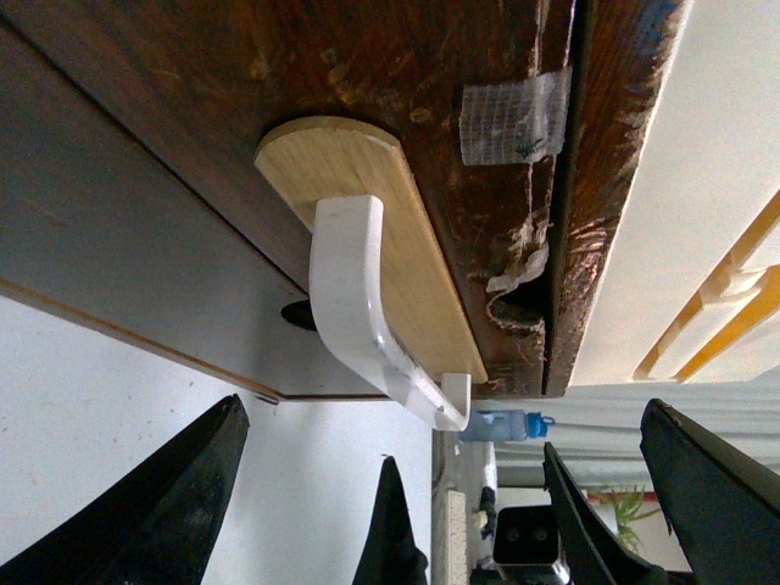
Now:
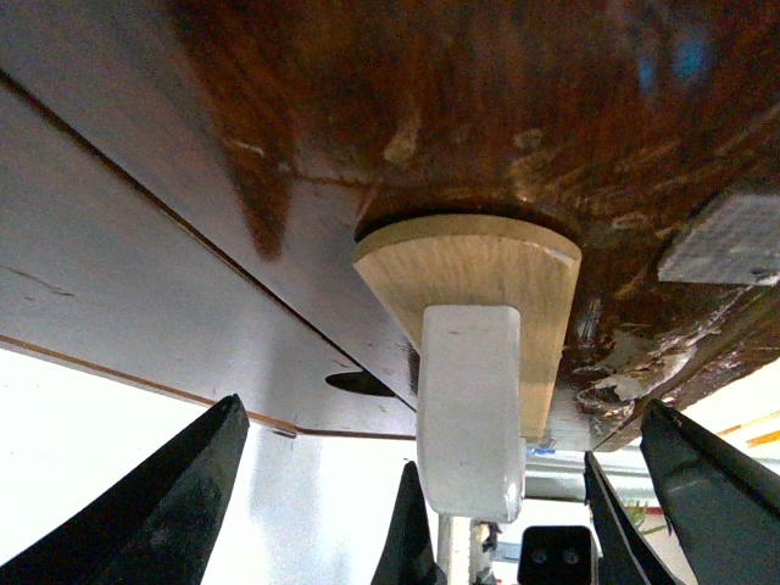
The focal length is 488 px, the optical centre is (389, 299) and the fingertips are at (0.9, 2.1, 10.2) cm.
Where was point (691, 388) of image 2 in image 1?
[568, 293]
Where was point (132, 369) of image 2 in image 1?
[120, 320]
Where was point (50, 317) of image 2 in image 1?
[48, 254]
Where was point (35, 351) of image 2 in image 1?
[36, 299]
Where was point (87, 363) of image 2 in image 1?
[82, 314]
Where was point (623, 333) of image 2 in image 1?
[478, 227]
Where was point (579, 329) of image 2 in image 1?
[443, 225]
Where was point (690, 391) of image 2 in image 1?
[570, 297]
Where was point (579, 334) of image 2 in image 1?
[446, 231]
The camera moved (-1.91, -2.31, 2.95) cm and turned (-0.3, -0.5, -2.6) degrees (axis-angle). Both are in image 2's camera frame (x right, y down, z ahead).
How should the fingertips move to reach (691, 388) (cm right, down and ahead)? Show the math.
Same point in image 1: (568, 293)
Lens distortion: small
Without the rotation = (568, 293) rotated by (0.3, 0.5, 2.6) degrees = (573, 299)
Shift in x = 573 - 691 = -118 px
Pixels from centre = 573 - 389 = 184 px
Depth = (focal length * move right - pixels from centre * move ahead) / shift = (488 * (-1.91) - 184 * 2.95) / (-118) = (-932.08 - 542.8) / (-118) = -1474.88 / (-118) = 12.5 cm
Right of the camera = (x - centre x) * depth / focal length = (691 - 389) * 12.5 / 488 = 7.7 cm
Down from the camera = (y - centre y) * depth / focal length = (388 - 299) * 12.5 / 488 = 2.3 cm
From the fingertips = (right, down, depth) - fingertips = (7.7, 2.3, 12.5) - (0.9, 2.1, 10.2) = (6.8, 0.2, 2.3) cm
Between the fingers? no
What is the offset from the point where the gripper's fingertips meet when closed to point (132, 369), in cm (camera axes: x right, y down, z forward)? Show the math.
Same point in image 1: (120, 320)
Lens distortion: small
Without the rotation = (120, 320) rotated by (0.3, 0.5, 2.6) degrees = (125, 305)
Shift in y = 305 - 369 = -64 px
Pixels from centre = 305 - 299 = 6 px
Depth = (focal length * move down - pixels from centre * move ahead) / shift = (488 * (-2.31) - 6 * 2.95) / (-64) = (-1127.28 - 17.7) / (-64) = -1144.98 / (-64) = 17.9 cm
Right of the camera = (x - centre x) * depth / focal length = (132 - 389) * 17.9 / 488 = -9.4 cm
Down from the camera = (y - centre y) * depth / focal length = (369 - 299) * 17.9 / 488 = 2.6 cm
From the fingertips = (right, down, depth) - fingertips = (-9.4, 2.6, 17.9) - (0.9, 2.1, 10.2) = (-10.3, 0.5, 7.7) cm
Between the fingers? no
